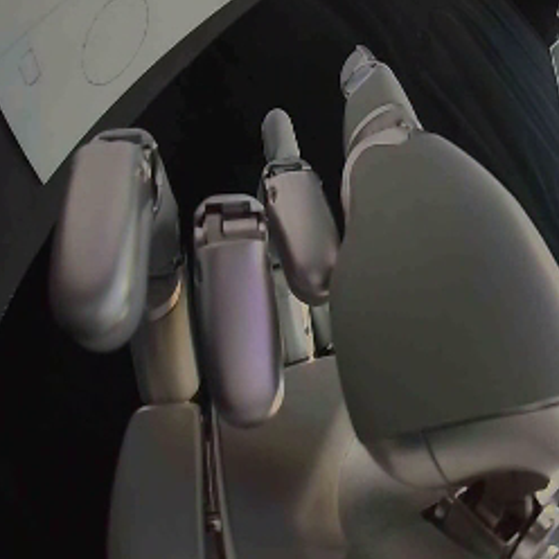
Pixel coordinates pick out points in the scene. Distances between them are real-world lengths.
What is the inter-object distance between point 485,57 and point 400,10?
598 mm

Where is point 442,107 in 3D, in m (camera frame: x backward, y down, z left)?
(-0.851, -0.460, -0.549)

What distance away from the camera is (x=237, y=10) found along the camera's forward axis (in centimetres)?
32.6

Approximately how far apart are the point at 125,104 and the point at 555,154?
74.90 inches

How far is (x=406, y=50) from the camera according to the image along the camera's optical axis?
0.849 metres

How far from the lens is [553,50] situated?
1580mm

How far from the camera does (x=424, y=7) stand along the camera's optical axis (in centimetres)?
97.4

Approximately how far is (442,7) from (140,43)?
1.491 meters

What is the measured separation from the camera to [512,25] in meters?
1.392

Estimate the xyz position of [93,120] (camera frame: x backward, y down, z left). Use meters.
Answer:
(-0.218, -0.090, 0.159)

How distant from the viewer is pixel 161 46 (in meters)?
0.235

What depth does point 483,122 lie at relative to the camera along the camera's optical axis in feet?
3.031

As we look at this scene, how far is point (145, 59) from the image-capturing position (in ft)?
0.752

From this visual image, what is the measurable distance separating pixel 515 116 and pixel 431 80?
24.32 inches

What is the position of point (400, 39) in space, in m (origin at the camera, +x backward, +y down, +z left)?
(-0.849, -0.665, -0.400)

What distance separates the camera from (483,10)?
1242mm
